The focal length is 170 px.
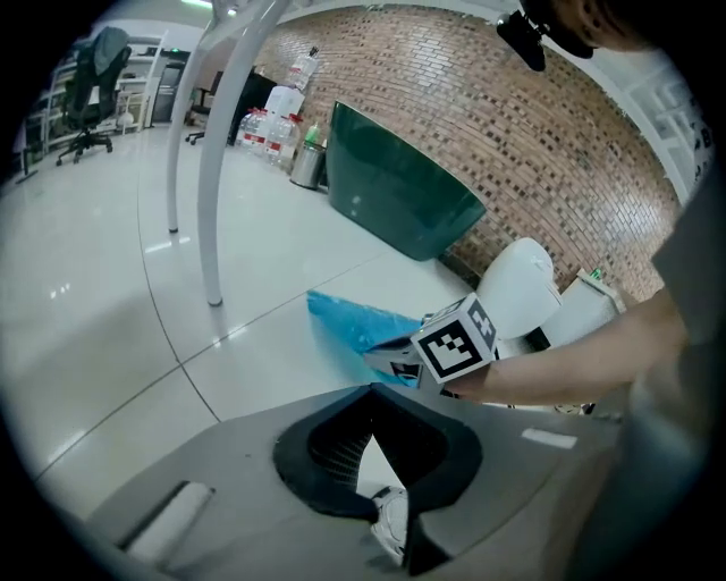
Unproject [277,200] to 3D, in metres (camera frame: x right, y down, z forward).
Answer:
(-0.473, -0.497, 0.781)

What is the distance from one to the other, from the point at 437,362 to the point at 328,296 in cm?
35.2

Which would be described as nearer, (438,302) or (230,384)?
(230,384)

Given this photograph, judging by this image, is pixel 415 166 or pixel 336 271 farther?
pixel 415 166

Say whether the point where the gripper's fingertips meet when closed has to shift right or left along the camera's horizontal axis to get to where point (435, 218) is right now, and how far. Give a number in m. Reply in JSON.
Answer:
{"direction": "right", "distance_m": 0.358}

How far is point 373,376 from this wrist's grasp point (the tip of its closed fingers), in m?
0.296

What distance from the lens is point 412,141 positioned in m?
1.099

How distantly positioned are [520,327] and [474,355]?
113.8 cm

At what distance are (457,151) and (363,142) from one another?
2.665 feet

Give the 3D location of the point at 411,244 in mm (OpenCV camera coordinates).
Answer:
(265, -294, 977)

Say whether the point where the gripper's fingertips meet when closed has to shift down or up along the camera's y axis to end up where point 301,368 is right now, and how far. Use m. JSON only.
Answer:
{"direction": "down", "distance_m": 0.094}

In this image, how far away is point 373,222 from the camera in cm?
97.9

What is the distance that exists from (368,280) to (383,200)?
53.1cm

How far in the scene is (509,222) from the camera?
1.024 metres

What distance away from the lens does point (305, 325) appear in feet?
1.262

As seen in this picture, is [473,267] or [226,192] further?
[473,267]

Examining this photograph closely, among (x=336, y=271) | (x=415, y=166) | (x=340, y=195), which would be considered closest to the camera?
(x=336, y=271)

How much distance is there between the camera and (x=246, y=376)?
0.812 feet

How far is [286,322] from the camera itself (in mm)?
362

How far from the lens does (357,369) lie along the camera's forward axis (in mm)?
369

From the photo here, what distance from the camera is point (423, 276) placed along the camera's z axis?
3.121 ft

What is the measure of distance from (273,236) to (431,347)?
2.017 feet

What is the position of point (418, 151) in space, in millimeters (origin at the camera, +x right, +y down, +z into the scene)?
(246, -685, 663)

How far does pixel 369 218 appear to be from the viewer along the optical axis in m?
0.975

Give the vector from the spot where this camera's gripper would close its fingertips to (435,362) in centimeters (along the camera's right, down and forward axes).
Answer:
(6.6, 2.1, 6.1)

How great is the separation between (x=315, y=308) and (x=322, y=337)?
82mm

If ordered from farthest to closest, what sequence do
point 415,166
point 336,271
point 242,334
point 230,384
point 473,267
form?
point 473,267
point 415,166
point 336,271
point 242,334
point 230,384
